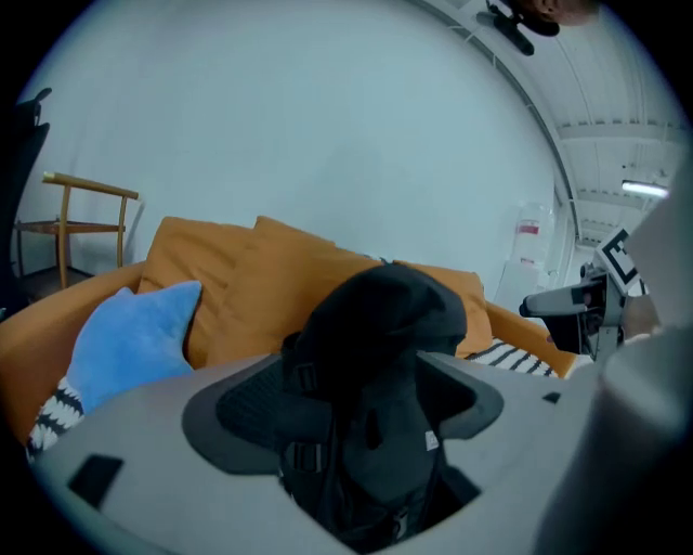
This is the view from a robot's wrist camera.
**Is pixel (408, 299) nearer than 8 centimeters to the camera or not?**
no

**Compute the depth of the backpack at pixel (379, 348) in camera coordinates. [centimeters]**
approx. 17.1 centimeters

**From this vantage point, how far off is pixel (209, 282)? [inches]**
approx. 11.1 inches

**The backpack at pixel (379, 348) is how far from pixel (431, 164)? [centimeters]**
approx. 77.2 centimeters

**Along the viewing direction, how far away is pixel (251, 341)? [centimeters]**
approx. 19.9 centimeters

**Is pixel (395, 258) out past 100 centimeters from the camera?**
no

